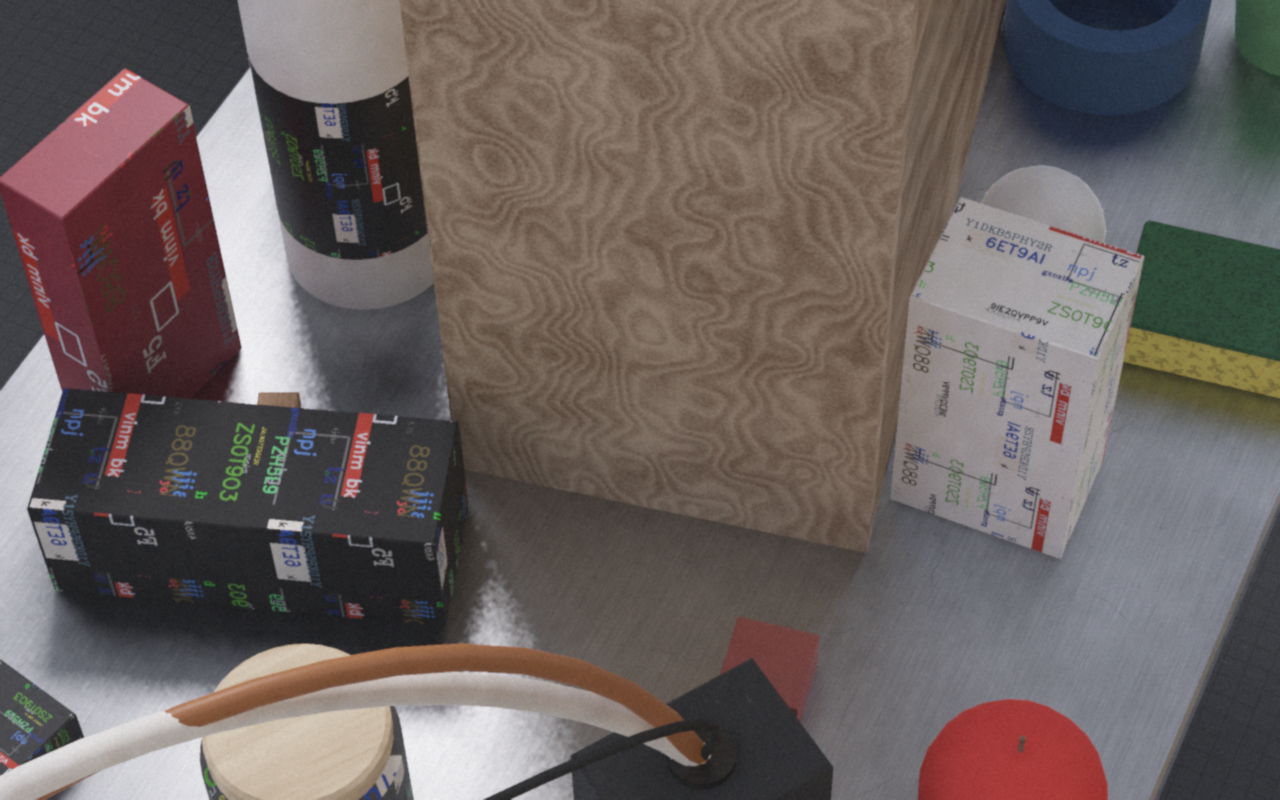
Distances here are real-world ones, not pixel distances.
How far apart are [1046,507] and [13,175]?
0.497 meters

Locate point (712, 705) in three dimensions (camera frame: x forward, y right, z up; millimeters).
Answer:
(1176, 31, -130)

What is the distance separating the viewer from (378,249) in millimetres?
1388

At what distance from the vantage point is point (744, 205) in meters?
1.149

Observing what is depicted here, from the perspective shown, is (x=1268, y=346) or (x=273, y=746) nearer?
(x=273, y=746)

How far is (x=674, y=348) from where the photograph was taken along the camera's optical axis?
1.240 meters

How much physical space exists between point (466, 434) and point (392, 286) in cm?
11.4

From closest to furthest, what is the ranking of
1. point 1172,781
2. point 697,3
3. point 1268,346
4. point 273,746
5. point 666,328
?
1. point 697,3
2. point 273,746
3. point 666,328
4. point 1268,346
5. point 1172,781

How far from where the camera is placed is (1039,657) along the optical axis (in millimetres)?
1292

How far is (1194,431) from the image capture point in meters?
1.368

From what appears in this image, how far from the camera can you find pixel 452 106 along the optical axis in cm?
114.8

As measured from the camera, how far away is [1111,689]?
1281 mm

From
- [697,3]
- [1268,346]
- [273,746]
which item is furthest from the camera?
[1268,346]

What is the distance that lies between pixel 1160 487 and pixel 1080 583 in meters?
0.070

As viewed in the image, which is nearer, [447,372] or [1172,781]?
[447,372]

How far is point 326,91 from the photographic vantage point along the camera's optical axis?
1293 millimetres

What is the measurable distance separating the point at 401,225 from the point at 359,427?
134 mm

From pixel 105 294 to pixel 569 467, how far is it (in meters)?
0.235

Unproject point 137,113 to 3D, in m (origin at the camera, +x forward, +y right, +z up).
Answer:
(1.261, -0.229, 0.130)

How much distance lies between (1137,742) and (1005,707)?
9.9 cm

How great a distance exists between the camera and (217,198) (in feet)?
4.826

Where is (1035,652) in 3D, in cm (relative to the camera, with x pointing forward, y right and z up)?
(129.4, 18.5, -11.8)
